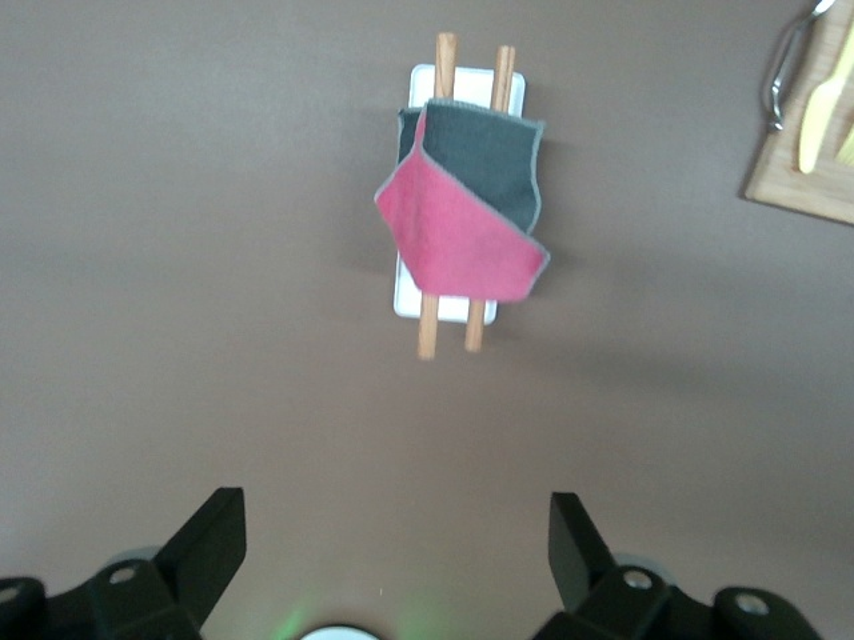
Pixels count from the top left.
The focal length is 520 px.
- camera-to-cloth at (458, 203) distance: 38.0 centimeters
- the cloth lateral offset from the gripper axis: right 3.0 centimeters
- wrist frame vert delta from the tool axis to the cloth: up 13.3 centimeters
